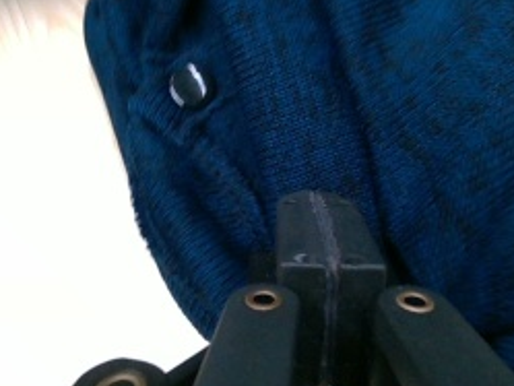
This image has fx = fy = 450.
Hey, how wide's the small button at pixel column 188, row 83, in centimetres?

1.3 centimetres

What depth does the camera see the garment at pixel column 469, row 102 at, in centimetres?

12.0 centimetres

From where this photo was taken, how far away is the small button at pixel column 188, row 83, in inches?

5.9 inches

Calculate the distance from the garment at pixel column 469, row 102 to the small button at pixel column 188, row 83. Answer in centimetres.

8.6 centimetres

